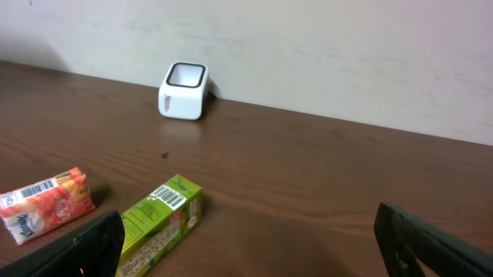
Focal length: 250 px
<question>Which side of the photo is the green box located at (162, 218) not on, left or right?</question>
<answer>Right.</answer>
<question>Turning the photo upside down by spinning it 180 degrees, on which side would the green box located at (162, 218) appear, right or left?</question>
<answer>Right.</answer>
